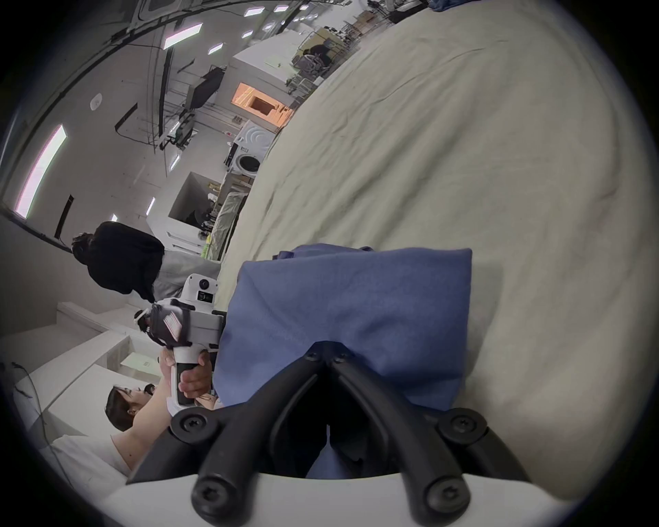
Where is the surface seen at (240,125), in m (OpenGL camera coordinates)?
(-3.484, 5.404, -5.864)

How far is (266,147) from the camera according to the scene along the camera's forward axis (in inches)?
96.33

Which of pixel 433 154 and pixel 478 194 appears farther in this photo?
pixel 433 154

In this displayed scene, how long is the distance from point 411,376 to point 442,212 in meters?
0.085

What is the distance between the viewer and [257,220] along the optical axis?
0.477 m

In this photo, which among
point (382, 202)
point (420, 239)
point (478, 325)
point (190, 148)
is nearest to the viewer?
point (478, 325)

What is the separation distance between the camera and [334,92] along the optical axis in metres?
0.393

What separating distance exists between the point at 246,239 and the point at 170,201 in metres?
7.282

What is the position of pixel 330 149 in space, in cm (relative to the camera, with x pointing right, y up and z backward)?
(0.1, 16.4, -24.9)

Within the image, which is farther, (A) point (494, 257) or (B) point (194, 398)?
(B) point (194, 398)

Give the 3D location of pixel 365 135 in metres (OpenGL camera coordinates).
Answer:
(0.040, 0.143, -0.185)

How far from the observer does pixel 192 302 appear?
0.696ft

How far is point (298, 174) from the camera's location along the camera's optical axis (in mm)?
318

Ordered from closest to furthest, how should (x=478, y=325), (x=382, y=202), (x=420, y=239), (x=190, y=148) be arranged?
1. (x=478, y=325)
2. (x=420, y=239)
3. (x=382, y=202)
4. (x=190, y=148)

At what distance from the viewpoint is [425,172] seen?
0.358 ft

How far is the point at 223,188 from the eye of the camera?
289.1 cm

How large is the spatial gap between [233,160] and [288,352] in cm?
318.2

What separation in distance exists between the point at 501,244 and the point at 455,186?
0.043 meters

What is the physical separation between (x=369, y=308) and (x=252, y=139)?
3.053 metres

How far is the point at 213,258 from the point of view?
1.471m

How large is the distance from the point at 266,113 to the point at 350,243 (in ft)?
27.972

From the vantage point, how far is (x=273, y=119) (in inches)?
237.77
